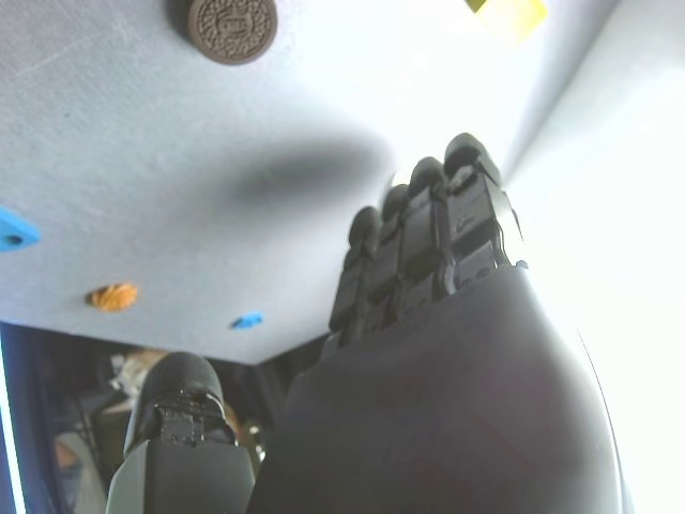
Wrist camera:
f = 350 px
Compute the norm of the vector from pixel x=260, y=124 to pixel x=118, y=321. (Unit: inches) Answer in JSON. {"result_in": 12.9}
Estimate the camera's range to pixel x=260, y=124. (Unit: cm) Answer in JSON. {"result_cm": 24.9}
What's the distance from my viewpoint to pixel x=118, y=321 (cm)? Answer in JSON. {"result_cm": 42.2}
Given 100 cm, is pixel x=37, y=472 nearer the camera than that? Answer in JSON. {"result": true}
